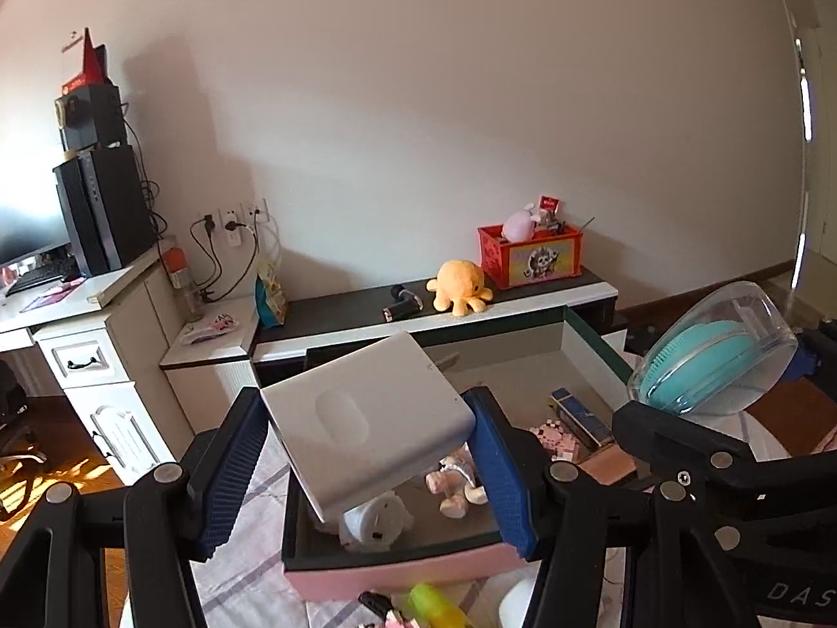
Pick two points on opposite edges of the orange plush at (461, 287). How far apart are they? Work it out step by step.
Physical size ≈ 17.1 cm
Opposite edges: (433, 299), (485, 278)
Apparent size = √((485 − 433)² + (299 − 278)²) = 56 px
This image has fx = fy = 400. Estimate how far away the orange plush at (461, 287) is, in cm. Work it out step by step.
Depth = focal length × physical size ÷ apparent size = 400 × 17.1 ÷ 56 = 122.1 cm
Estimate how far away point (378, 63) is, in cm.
117.5
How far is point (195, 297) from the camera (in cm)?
132.9
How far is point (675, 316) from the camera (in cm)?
153.5
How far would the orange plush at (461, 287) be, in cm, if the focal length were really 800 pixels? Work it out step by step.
Depth = focal length × physical size ÷ apparent size = 800 × 17.1 ÷ 56 = 244.3 cm
